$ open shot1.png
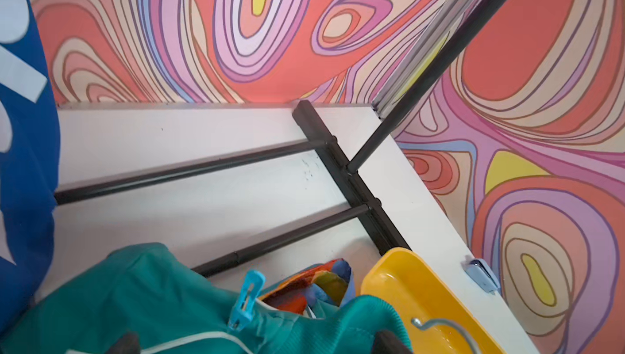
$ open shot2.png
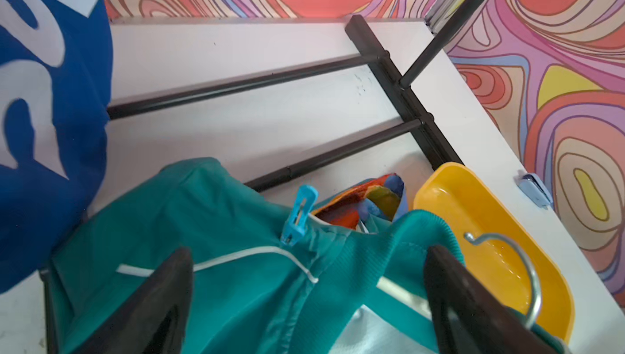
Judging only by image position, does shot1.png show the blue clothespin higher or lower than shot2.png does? Lower.
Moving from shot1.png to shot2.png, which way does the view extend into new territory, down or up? Down.
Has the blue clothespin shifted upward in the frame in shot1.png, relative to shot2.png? No.
